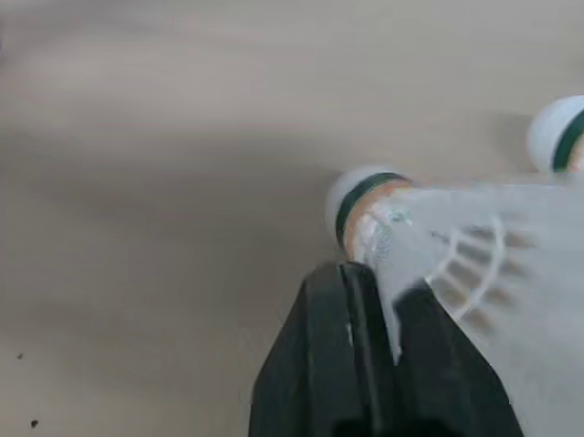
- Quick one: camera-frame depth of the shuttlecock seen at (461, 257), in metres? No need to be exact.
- Around 0.13 m.
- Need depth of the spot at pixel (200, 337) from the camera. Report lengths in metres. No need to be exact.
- I'd say 0.12 m.
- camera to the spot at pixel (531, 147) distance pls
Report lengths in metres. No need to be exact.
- The depth is 0.15 m.
